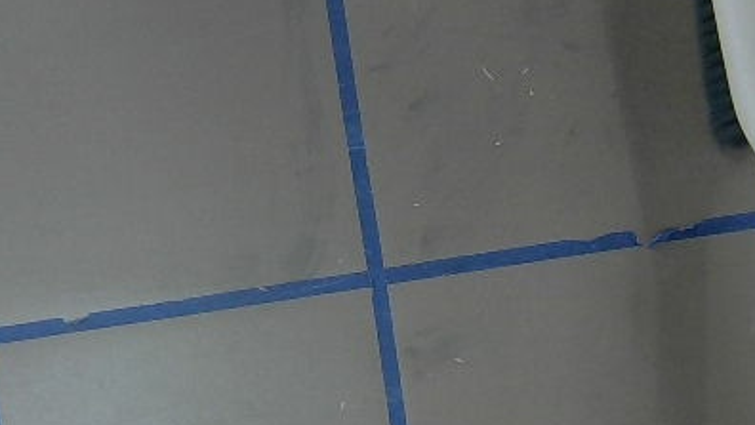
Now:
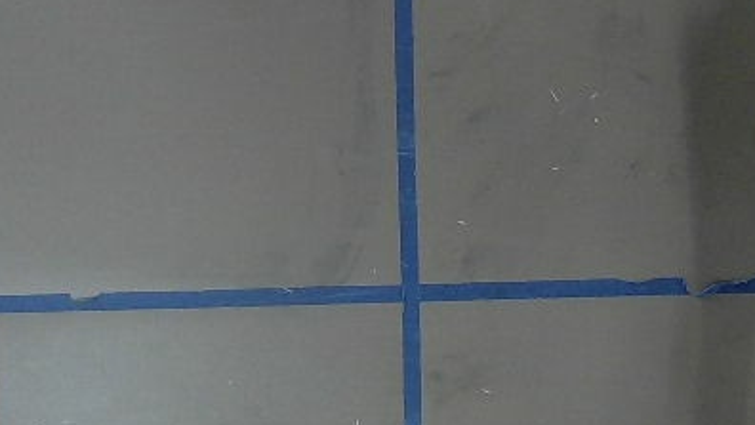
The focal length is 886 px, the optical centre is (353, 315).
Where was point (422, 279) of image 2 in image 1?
[386, 263]
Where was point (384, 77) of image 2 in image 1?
[326, 78]
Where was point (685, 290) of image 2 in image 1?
[635, 242]
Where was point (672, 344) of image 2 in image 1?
[629, 294]
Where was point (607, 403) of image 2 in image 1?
[574, 357]
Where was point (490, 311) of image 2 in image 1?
[454, 285]
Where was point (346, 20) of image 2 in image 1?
[283, 29]
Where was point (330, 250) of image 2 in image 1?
[297, 247]
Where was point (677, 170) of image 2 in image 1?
[614, 130]
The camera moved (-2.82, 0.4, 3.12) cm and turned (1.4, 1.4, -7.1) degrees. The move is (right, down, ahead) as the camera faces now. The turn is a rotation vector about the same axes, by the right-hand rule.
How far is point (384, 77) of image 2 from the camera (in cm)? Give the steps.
Match in image 1: (326, 78)
Lens distortion: small
Corrected for the turn = (326, 78) rotated by (-1.4, -1.4, 7.1) degrees = (333, 98)
Disparity in x = 333 − 384 = -51 px
Pixels from centre = 333 − 353 = -20 px
Depth = (focal length × move right − pixels from centre × move ahead) ÷ disparity = (886 × (-2.82) − (-20) × 3.12) ÷ (-51) = (-2498.52 − (-62.4)) ÷ (-51) = -2436.12 ÷ (-51) = 47.8 cm
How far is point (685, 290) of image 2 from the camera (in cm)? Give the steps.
Match in image 1: (635, 242)
Lens distortion: small
Corrected for the turn = (635, 242) rotated by (-1.4, -1.4, 7.1) degrees = (617, 298)
Disparity in x = 617 − 685 = -68 px
Pixels from centre = 617 − 353 = 264 px
Depth = (focal length × move right − pixels from centre × move ahead) ÷ disparity = (886 × (-2.82) − 264 × 3.12) ÷ (-68) = (-2498.52 − 823.68) ÷ (-68) = -3322.2 ÷ (-68) = 48.9 cm
